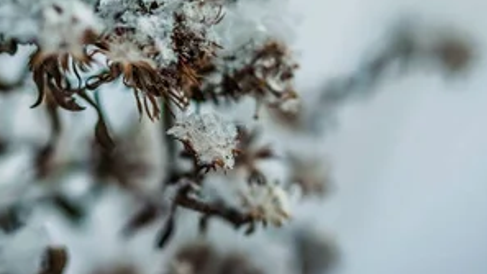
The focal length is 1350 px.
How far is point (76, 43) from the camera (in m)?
0.23
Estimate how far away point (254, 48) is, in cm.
26.9
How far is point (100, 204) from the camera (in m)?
0.32
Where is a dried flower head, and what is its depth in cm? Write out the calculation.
Position in the image: (136, 76)
Endpoints: (99, 45), (181, 105)
Size in pixels = √((181 - 99)² + (105 - 45)²) = 102 px
Real size ≈ 1.8 cm
Distance from the camera = focal length · real size / size in pixels = 1350 · 1.8 / 102 = 23.8 cm
